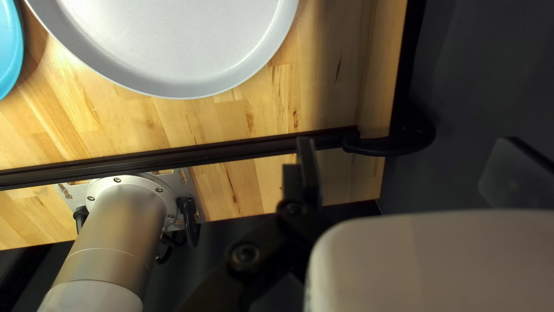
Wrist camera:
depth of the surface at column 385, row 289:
2.5 inches
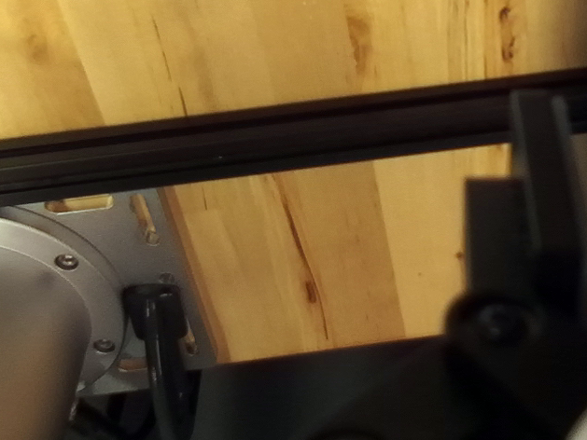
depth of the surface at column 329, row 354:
26.2 inches
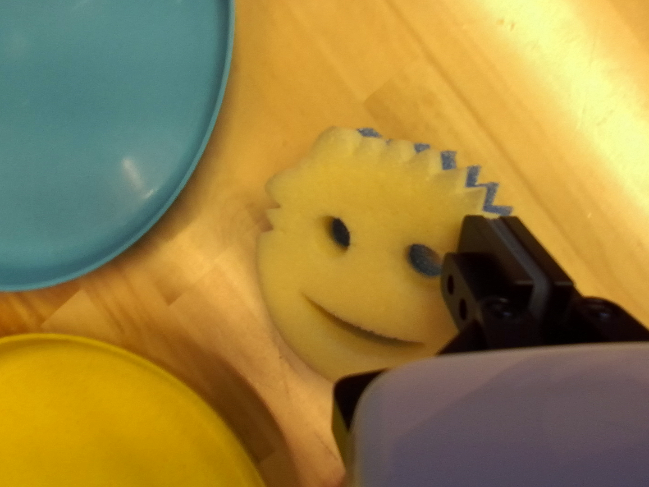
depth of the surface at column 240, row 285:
9.8 inches
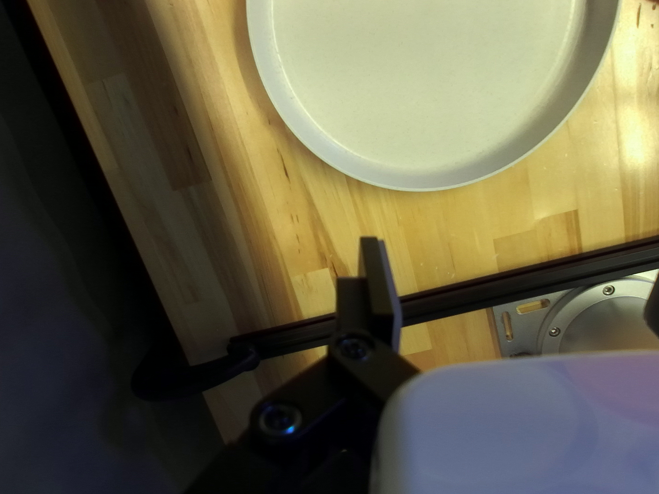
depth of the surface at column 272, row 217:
16.0 inches
